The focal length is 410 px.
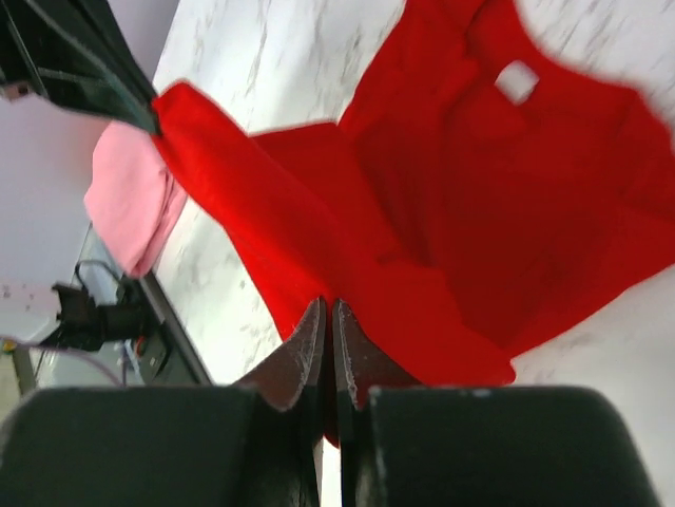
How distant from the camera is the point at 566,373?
0.273 m

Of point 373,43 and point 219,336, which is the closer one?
point 373,43

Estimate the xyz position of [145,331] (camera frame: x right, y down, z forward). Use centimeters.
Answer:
(-30.3, 12.1, 65.1)

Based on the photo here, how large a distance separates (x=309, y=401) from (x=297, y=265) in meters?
0.094

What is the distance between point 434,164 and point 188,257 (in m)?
0.402

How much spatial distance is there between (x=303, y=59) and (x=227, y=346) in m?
0.355

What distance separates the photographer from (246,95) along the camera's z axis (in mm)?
520

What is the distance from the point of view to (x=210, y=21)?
0.583 meters

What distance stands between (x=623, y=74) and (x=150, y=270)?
654 millimetres

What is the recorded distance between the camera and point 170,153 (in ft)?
0.766

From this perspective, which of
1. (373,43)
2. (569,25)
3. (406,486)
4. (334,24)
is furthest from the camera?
(334,24)

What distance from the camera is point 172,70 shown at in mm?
651

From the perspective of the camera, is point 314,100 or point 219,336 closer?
point 314,100

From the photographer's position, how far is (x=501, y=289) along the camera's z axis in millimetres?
295

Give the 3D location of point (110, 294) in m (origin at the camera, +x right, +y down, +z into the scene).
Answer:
(-0.419, 0.074, 0.762)

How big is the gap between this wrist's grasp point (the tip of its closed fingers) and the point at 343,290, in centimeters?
1.8

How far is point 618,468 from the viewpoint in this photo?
3.0 cm

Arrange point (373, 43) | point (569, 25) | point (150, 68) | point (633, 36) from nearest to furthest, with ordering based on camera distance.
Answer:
point (633, 36)
point (569, 25)
point (373, 43)
point (150, 68)

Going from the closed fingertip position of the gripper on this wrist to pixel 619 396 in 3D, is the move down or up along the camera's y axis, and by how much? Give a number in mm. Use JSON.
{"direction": "down", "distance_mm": 68}

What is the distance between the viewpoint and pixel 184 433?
3.2cm

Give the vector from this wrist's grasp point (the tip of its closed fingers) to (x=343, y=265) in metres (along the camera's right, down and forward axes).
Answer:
(0.005, -0.016, 0.023)

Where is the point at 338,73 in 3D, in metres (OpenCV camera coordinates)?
(0.003, -0.184, 0.418)

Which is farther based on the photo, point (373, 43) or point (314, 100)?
point (314, 100)

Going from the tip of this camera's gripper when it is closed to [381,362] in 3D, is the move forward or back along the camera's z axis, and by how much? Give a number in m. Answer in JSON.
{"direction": "back", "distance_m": 0.058}

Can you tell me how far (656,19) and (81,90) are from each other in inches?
14.06

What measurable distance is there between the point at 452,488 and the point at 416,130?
336 mm

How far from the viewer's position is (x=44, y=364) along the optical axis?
1.024 metres
